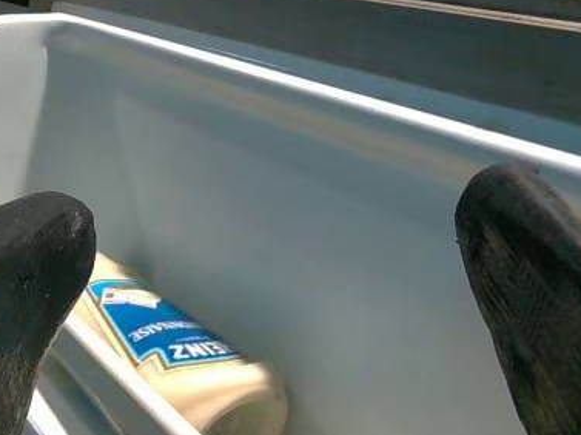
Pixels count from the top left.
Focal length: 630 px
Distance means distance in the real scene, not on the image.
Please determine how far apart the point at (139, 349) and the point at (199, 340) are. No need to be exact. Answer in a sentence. They're about 23 millimeters apart.
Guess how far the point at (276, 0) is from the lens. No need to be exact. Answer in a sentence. I'd say 252 millimeters.
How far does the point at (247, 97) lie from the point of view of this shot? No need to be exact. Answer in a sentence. I'd say 222 millimeters.
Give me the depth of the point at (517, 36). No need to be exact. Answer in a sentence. The depth is 193 millimeters.
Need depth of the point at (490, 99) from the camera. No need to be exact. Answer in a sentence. It's roughly 200 millimeters from the lens.
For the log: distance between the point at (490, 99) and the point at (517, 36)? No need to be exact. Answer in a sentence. It comes to 20 millimeters.
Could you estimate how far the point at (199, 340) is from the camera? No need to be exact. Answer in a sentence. The camera is 220 millimeters from the point at (199, 340).
